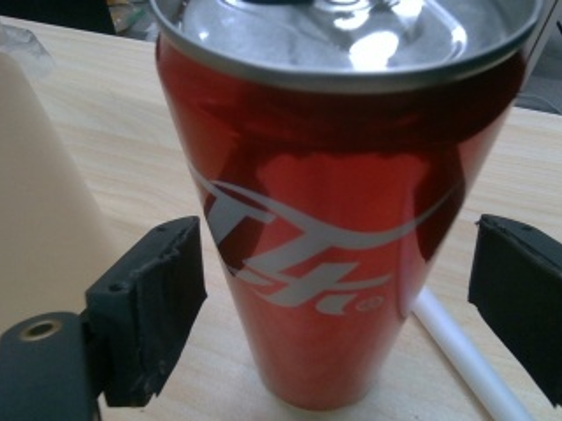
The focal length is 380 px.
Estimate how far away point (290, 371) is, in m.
0.107
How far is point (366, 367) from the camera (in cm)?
11.2
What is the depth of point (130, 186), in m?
0.229
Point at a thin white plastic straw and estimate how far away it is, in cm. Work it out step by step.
Pixel: (492, 390)
Edges: (457, 370), (479, 352)
Size in pixels = sqrt((479 - 457)^2 + (370 - 352)^2) = 28 px
True size ≈ 1.2 cm
Distance = focal length * true size / size in pixels = 380 * 1.2 / 28 = 16.3 cm
